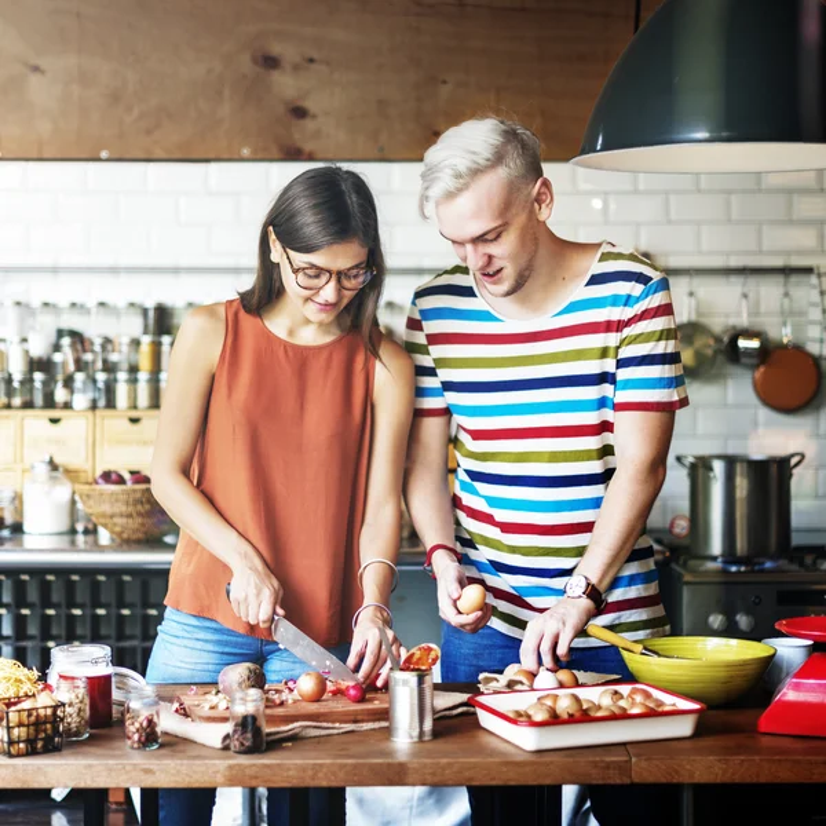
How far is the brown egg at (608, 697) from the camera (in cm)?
222.9
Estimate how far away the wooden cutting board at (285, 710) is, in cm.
229.9
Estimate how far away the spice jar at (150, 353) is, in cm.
520.7
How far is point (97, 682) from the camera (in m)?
2.320
